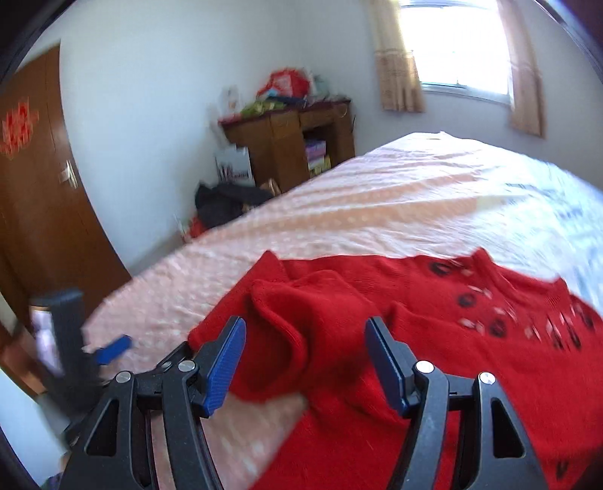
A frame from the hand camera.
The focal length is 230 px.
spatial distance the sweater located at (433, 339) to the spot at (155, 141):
1.790 m
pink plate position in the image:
no pink plate in view
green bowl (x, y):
not in frame
